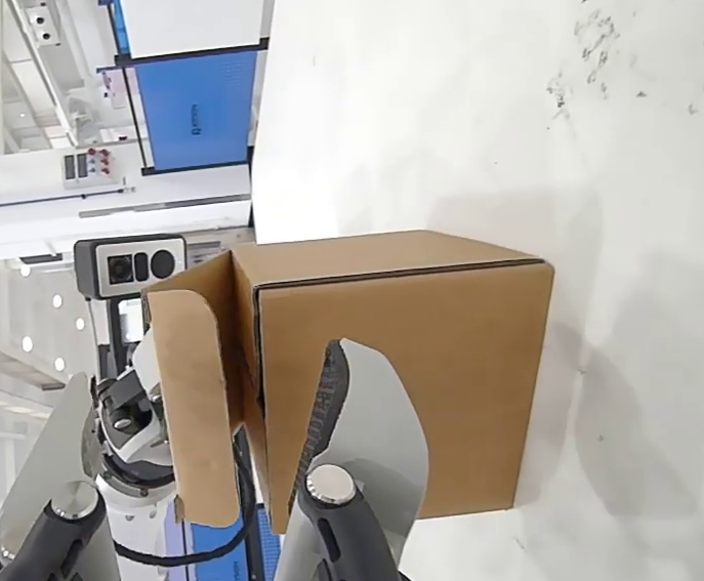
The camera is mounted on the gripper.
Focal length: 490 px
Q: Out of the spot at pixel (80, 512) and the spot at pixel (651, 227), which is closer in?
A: The spot at pixel (80, 512)
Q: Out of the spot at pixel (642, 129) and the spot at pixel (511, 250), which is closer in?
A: The spot at pixel (642, 129)
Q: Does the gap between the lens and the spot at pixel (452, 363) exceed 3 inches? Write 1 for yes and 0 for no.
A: 1
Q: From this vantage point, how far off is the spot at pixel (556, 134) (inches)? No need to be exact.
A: 6 inches
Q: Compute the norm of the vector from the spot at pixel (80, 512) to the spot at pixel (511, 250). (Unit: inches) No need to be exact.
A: 6 inches
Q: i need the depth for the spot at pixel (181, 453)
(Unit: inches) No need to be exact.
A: 5 inches
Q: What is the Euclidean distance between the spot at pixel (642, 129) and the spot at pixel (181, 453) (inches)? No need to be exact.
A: 5 inches
